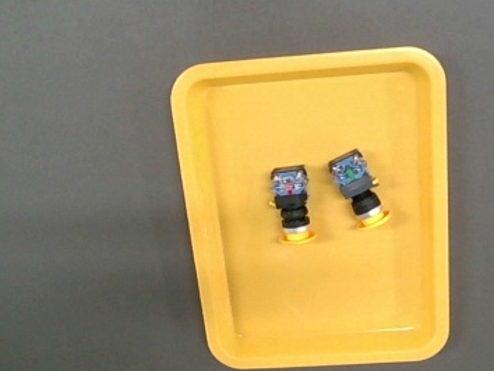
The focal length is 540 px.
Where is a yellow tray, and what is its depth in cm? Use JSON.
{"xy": [357, 296], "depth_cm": 60.8}
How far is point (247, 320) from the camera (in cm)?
62.3
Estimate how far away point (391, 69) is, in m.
0.531
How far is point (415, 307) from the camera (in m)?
0.608
